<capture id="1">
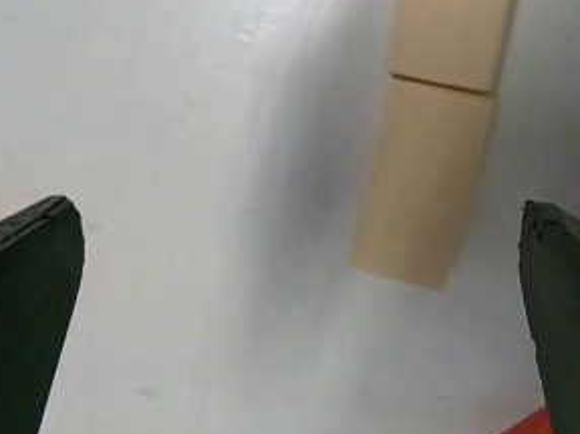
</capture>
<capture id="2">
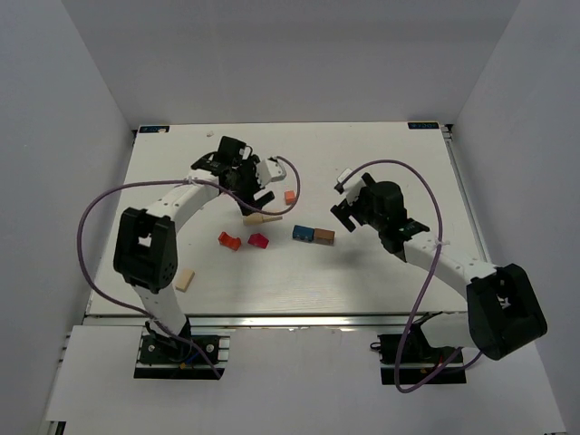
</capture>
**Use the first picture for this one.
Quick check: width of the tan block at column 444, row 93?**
2.8 centimetres

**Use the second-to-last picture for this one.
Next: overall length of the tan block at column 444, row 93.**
5.8 centimetres

